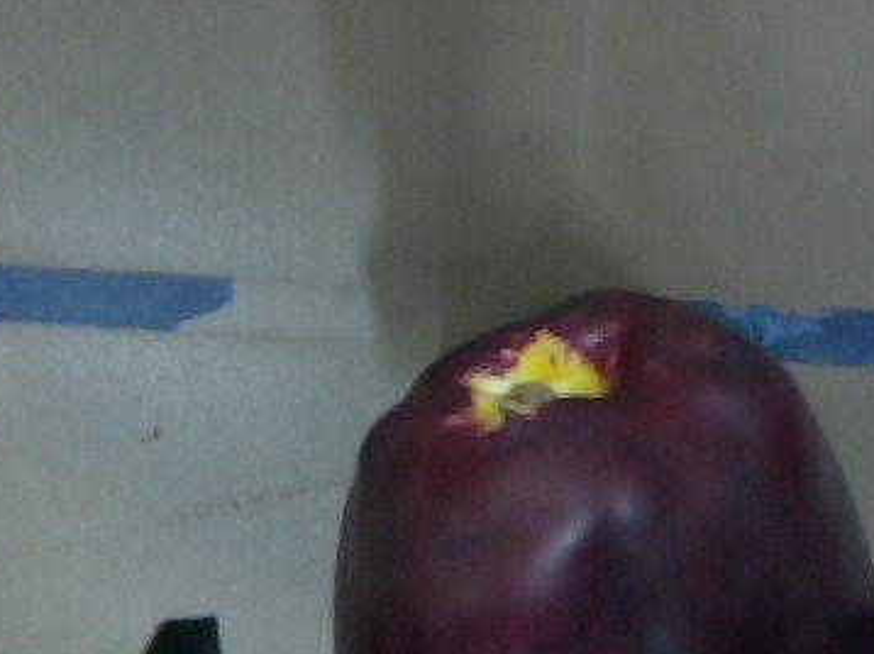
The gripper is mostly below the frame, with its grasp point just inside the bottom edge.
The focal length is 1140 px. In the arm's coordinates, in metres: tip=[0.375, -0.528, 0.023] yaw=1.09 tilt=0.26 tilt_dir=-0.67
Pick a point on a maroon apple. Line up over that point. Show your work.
Maroon apple: pixel (609, 606)
Spot straight below the gripper: (556, 516)
Error right in the picture ~ 0.005 m
Error up in the picture ~ 0.027 m (measured parallel to the ground, though from here the point appears below the landing spot)
Picture right, in the arm's axes = (cos(yaw), sin(yaw)) = (cos(1.09), sin(1.09)) = (0.462, 0.887)
Picture up, in the arm's axes = (-sin(yaw), cos(yaw)) = (-0.887, 0.462)
Move = error right * picture right + error up * picture up = 0.005 * (0.462, 0.887) + 0.027 * (-0.887, 0.462) = (-0.022, 0.017) m
New position = tip + move = (0.375, -0.528) + (-0.022, 0.017) = (0.353, -0.511) m
Length of the move = sqrt((-0.022)**2 + 0.017**2) = 0.028 m
Lined up before moving (within 0.02 m)? 0.028 >= 0.02, so no
